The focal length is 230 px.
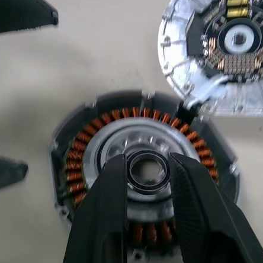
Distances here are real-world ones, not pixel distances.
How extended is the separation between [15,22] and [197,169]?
3.89 inches

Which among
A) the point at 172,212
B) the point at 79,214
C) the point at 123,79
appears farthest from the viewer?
the point at 123,79

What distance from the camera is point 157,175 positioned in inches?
4.57

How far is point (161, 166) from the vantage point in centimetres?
11.8

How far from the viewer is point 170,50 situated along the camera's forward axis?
0.456 feet

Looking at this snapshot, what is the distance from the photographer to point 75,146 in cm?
12.0

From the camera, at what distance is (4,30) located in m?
0.10

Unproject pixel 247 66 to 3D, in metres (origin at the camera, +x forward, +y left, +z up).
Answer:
(0.133, -0.065, 0.037)

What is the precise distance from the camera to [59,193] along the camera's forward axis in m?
0.10

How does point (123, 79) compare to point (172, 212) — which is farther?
point (123, 79)

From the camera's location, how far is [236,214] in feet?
0.21

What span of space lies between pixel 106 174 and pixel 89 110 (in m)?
0.06

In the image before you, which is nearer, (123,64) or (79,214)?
(79,214)

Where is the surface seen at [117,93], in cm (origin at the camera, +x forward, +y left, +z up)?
(13.6, 0.8, 2.2)

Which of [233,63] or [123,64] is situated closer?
[233,63]

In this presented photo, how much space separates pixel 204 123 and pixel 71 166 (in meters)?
0.08

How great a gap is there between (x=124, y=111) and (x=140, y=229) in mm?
65

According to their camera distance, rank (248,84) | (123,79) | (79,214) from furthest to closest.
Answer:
(123,79), (248,84), (79,214)

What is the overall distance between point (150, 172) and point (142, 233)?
3.1 cm

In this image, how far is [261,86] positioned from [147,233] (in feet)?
0.32

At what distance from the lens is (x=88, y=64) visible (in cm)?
18.0

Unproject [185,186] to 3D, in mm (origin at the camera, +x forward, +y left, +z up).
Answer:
(74, -17, -17)

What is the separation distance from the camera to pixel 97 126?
128 mm
